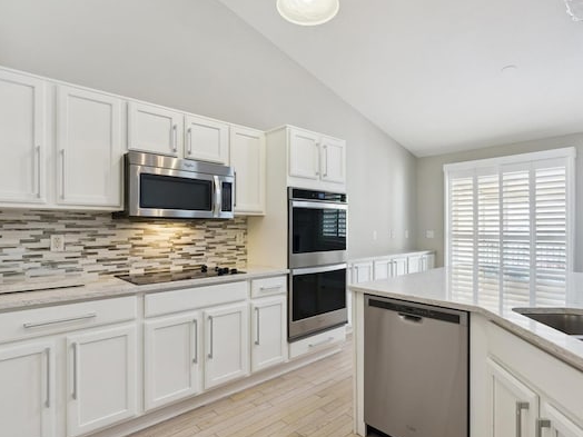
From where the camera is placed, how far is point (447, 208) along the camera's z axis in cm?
523

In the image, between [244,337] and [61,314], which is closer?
[61,314]

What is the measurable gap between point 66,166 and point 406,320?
7.14ft

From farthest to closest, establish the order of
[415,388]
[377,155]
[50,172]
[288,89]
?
[377,155] > [288,89] > [50,172] > [415,388]

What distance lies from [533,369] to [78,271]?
2.67 meters

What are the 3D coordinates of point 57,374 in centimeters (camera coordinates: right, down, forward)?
(-122, 82, 192)

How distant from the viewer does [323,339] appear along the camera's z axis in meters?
3.21

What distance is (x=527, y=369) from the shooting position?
1.17 m

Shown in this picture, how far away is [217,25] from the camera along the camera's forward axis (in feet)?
10.8

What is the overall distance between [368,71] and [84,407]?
3759mm

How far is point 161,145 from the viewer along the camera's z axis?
2586mm

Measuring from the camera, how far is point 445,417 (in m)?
1.64

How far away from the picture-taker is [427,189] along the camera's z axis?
554 cm

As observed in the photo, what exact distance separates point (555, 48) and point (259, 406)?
12.5ft

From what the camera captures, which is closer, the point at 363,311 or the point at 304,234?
the point at 363,311

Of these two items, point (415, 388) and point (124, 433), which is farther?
point (124, 433)

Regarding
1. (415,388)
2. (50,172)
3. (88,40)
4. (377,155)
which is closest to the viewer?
(415,388)

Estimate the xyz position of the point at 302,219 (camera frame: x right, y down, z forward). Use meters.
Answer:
(0.10, 0.01, 3.06)

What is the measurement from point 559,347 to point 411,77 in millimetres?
3349

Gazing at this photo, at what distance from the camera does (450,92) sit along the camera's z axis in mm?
3794

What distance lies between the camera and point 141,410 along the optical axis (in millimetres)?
2189

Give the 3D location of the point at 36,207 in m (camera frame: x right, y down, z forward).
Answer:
(-1.46, -0.06, 2.10)

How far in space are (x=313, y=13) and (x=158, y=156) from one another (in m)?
1.38
